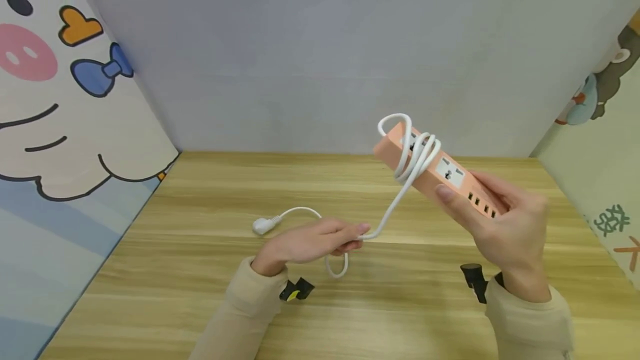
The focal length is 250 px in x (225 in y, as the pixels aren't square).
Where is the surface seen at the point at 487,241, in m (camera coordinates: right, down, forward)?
(0.154, 0.064, 0.242)

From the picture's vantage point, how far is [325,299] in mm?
459

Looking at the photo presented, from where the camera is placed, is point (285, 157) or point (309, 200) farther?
point (285, 157)

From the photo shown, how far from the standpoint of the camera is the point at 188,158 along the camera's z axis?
0.733m

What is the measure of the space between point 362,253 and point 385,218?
24.1 centimetres

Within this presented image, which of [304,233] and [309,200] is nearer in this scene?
[304,233]

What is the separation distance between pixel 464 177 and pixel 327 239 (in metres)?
0.178

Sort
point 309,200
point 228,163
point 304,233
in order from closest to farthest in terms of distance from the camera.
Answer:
point 304,233 → point 309,200 → point 228,163

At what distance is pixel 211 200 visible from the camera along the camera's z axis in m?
0.614

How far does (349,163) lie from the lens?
0.702 meters

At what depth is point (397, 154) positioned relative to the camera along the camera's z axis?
10.39 inches

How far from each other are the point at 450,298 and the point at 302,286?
10.92 inches

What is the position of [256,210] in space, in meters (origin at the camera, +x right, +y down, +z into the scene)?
(-0.157, 0.076, 0.591)

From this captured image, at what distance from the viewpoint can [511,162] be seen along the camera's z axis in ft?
2.157

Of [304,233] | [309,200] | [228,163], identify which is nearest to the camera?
[304,233]

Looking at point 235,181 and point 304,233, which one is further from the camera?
point 235,181

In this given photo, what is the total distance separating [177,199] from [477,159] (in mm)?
782

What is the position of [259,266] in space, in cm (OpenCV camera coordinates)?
(-8.0, 11.9, 31.7)

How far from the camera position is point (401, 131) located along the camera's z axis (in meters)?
0.273

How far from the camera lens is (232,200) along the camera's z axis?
61.3 centimetres

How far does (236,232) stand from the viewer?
0.548 meters

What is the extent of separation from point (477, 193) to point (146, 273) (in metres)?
0.582

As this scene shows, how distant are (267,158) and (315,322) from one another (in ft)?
1.533
